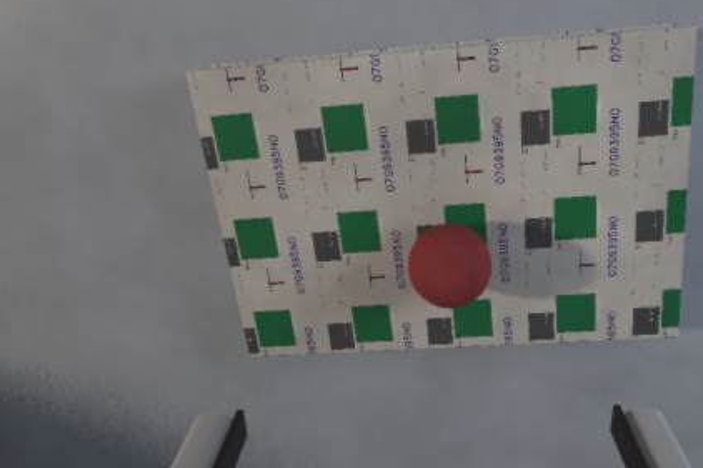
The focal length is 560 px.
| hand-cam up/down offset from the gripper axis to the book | up by 43mm |
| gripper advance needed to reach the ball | 88mm |
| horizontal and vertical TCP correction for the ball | right by 10mm; up by 3mm |
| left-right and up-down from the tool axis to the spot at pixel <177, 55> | left by 129mm; up by 84mm |
